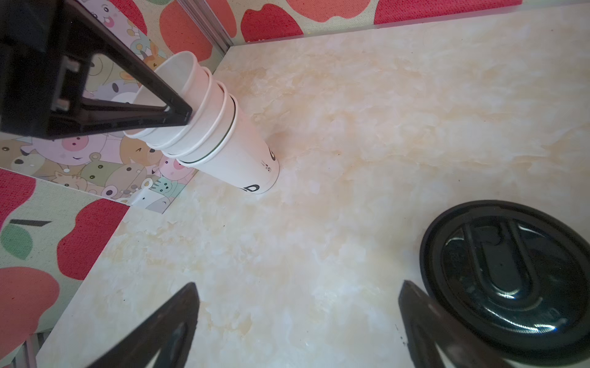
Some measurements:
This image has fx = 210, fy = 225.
How far apart are the lowest cup at x=252, y=159 and the point at x=293, y=297 in real space, point to point, in inches?
Answer:
About 6 inches
How long would a straight line from the point at x=102, y=15 to the point at x=476, y=236 be, in inches?
Answer:
About 16 inches
dist the point at x=376, y=161 to the point at x=354, y=228, in inches?
Answer:
About 3 inches
Give me the depth of the point at x=354, y=228. Give it in inches.
Answer:
About 9 inches
Is the point at x=376, y=161 at a shallower depth than the point at x=170, y=197? Return a boolean.
Answer:
True
For this photo, is the point at x=476, y=236 or the point at x=407, y=236 closer to the camera?
Answer:
The point at x=476, y=236
What is the Euclidean distance between the point at x=407, y=236 and the point at x=170, y=197, in inches?
Answer:
About 15 inches
